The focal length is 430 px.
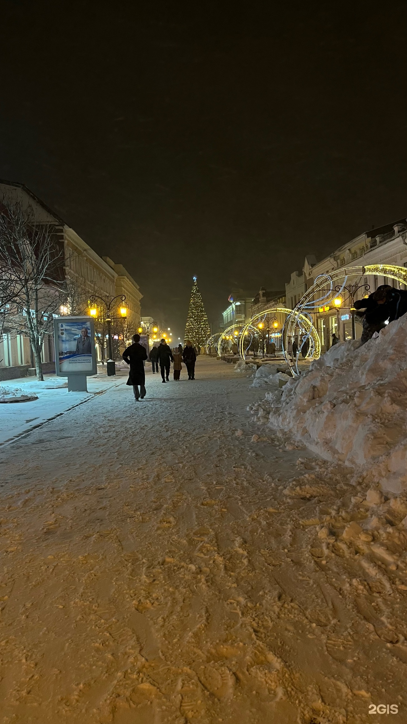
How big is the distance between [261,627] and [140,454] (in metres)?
4.19

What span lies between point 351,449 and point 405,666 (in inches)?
128

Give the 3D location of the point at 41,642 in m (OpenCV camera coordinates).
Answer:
(-0.89, 1.55, 2.38)

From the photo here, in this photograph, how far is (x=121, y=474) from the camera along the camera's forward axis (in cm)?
550

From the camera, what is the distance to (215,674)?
7.00 feet

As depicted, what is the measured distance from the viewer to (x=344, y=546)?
3.33 meters

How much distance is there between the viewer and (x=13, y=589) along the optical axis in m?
2.91

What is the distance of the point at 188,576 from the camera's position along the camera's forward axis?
3.01m

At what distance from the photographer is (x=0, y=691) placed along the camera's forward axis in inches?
81.0

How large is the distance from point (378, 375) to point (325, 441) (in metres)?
1.62

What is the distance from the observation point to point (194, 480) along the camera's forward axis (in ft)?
16.9

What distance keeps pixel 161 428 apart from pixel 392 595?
607 cm

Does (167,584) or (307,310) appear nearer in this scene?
(167,584)

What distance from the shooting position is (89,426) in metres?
8.98

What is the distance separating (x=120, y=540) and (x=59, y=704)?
5.36 feet

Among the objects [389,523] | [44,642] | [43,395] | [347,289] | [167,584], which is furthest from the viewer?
[347,289]

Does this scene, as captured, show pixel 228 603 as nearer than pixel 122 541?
Yes

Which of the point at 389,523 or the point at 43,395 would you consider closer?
the point at 389,523

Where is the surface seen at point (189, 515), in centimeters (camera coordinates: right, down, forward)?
(-13, 146, 410)

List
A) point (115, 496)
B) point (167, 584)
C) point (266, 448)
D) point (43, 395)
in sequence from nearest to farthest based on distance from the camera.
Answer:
point (167, 584) → point (115, 496) → point (266, 448) → point (43, 395)

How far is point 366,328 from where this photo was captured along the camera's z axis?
34.7 ft

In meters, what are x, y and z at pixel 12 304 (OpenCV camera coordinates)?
(-9.04, -2.70, 20.39)

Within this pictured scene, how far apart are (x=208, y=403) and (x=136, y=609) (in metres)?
9.12
